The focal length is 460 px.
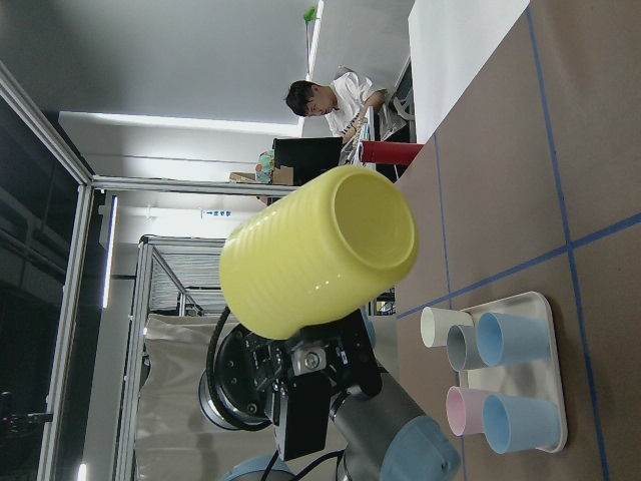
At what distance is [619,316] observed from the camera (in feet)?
1.74

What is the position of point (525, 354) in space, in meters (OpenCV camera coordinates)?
(0.276, 0.157, 0.629)

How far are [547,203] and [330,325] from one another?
0.51 meters

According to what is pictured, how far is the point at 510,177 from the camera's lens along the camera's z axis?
775mm

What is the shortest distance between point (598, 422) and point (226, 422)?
452mm

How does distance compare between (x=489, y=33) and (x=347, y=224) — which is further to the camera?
(x=489, y=33)

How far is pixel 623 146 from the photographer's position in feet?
1.75

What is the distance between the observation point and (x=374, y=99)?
2.40m

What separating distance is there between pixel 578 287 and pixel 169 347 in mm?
1600

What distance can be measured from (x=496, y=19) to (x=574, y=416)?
85.1cm

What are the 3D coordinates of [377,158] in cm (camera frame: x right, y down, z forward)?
(16.3, -23.5, 136.0)

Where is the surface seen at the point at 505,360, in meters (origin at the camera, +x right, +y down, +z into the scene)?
(0.249, 0.165, 0.629)

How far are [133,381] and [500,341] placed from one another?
1555 mm

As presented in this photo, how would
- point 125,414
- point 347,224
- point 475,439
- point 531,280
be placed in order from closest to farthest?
point 347,224 < point 531,280 < point 475,439 < point 125,414

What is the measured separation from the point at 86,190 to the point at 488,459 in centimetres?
123.5

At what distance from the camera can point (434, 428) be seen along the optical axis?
0.36 meters

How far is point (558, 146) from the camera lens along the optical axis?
651 millimetres

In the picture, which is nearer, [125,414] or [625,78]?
[625,78]

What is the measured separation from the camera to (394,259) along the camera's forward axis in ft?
0.72

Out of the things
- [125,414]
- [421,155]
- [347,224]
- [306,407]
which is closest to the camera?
[347,224]

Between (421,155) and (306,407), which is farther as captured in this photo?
(421,155)

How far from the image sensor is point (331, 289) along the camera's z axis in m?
0.23

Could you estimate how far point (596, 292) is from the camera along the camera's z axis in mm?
570
